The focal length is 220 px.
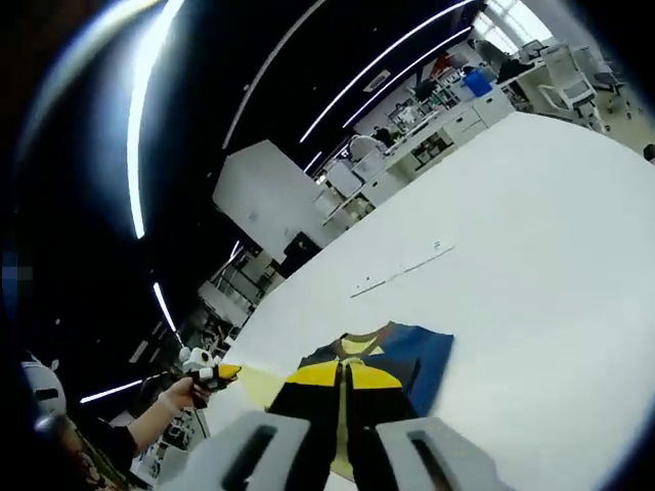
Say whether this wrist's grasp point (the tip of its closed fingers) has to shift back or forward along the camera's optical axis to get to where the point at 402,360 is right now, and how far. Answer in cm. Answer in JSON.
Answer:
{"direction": "forward", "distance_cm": 11.5}

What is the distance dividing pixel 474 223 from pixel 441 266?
4.29 inches

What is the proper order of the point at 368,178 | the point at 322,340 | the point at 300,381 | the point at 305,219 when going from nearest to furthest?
1. the point at 300,381
2. the point at 322,340
3. the point at 368,178
4. the point at 305,219

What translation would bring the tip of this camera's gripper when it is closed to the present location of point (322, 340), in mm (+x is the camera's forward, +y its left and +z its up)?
(358, 51, -130)

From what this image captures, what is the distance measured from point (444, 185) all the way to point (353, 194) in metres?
1.883

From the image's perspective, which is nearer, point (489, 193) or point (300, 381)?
point (300, 381)

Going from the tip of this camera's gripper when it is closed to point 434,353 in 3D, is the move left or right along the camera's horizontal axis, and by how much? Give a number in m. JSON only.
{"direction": "right", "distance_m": 0.098}

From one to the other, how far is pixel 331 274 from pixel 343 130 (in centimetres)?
595.5

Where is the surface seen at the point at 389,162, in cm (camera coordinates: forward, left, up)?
(217.4, -55.1, 110.1)

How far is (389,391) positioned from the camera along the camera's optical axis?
77 mm

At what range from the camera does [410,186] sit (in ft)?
2.829

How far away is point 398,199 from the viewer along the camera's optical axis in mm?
861

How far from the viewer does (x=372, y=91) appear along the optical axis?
4.597 metres

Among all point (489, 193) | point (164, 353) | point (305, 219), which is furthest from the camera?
point (164, 353)

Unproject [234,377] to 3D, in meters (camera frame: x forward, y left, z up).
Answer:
(0.346, 0.206, -0.230)

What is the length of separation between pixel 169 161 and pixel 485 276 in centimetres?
315.0

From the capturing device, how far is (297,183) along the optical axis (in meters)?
3.147

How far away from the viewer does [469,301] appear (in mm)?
243

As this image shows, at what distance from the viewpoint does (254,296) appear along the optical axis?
5.818m

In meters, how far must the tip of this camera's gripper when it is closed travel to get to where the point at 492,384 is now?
0.147

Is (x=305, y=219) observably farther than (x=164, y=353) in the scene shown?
No

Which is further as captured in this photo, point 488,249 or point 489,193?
point 489,193

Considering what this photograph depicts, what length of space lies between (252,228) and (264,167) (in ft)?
3.220

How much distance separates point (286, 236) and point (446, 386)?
3.010 meters

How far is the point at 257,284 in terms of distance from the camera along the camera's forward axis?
5856mm

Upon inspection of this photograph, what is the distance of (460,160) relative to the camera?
2.046ft

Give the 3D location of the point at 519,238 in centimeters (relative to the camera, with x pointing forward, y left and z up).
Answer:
(22.7, -25.4, 3.2)
